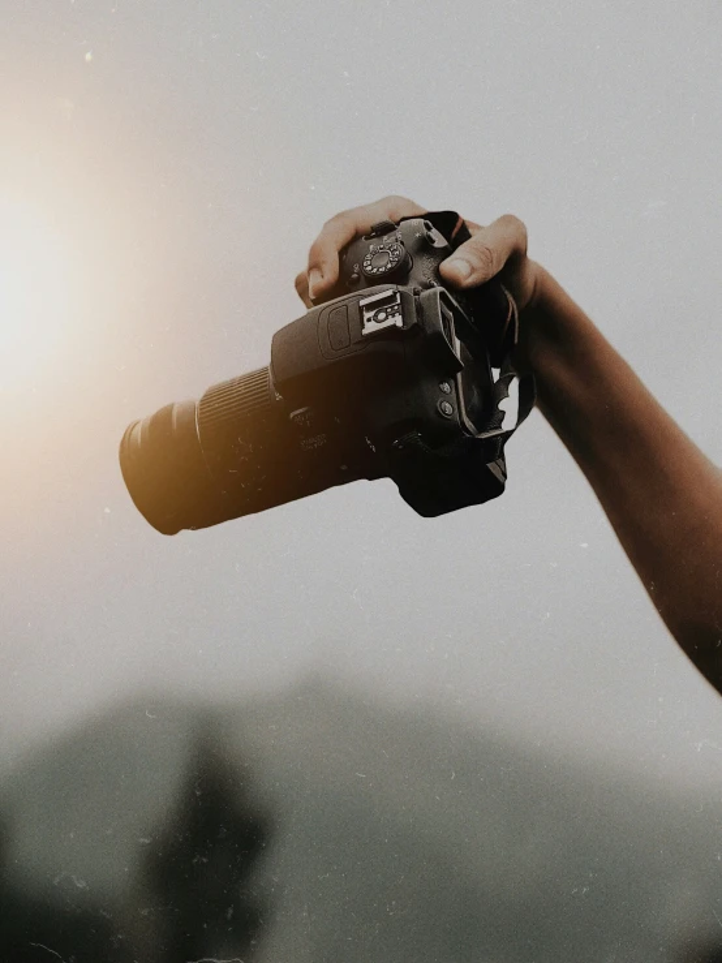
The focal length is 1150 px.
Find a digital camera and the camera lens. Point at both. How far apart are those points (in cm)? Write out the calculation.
Digital camera: pixel (347, 395), depth ≈ 55.8 cm
Camera lens: pixel (206, 456), depth ≈ 59.9 cm
Gap in the image plane ≈ 7.9 cm
Depth gap = 59.9 − 55.8 = 4.1 cm
Straight-line distance = √(gap in the image plane² + depth gap²) = √(7.9² + 4.1²) = 8.9 cm
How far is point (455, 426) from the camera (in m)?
0.551
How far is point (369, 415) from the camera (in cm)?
56.0
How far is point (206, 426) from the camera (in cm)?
59.8
